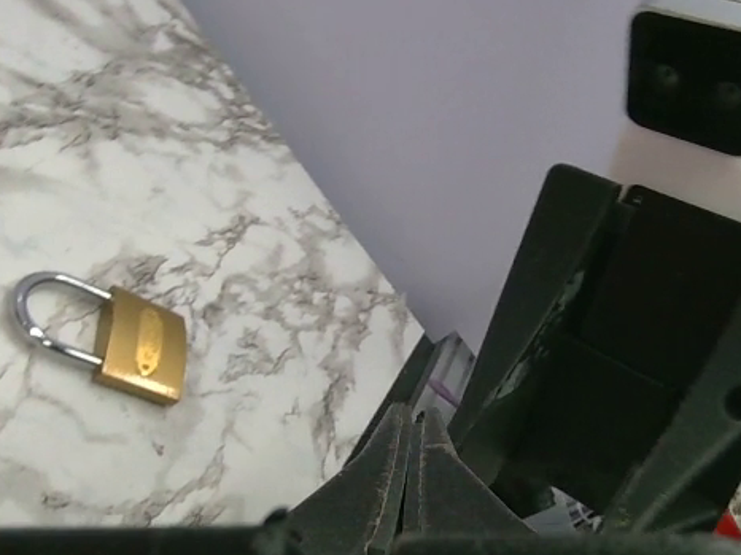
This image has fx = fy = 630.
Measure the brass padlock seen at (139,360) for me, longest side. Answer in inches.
approximately 3.9 in
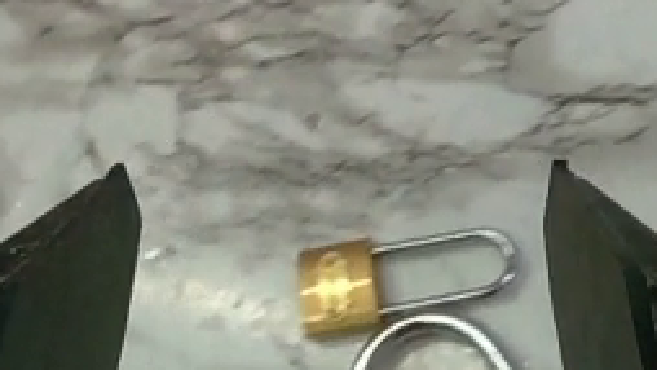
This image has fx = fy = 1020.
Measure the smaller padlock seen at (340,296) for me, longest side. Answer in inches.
approximately 2.8 in
